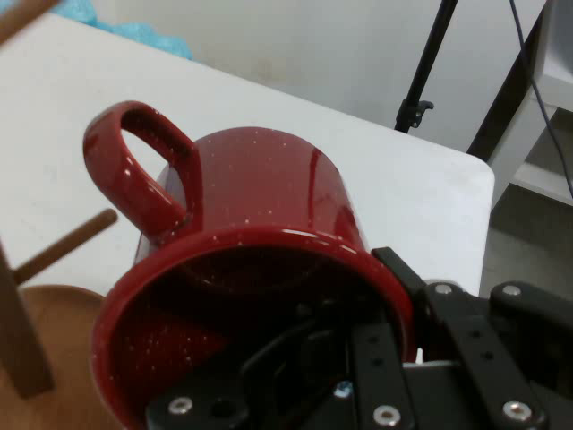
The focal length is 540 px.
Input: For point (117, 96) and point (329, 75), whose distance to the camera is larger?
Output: Of point (117, 96) and point (329, 75), the more distant from the viewpoint is point (329, 75).
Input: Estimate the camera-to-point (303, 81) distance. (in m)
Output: Relative to the camera, point (303, 81) sits at a depth of 1.070 m.
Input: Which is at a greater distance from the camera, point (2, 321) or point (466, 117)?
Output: Measured from the camera, the farther of point (2, 321) and point (466, 117) is point (466, 117).
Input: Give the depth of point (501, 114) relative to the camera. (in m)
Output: Along the camera's viewing axis, point (501, 114) is 1.399 m out.
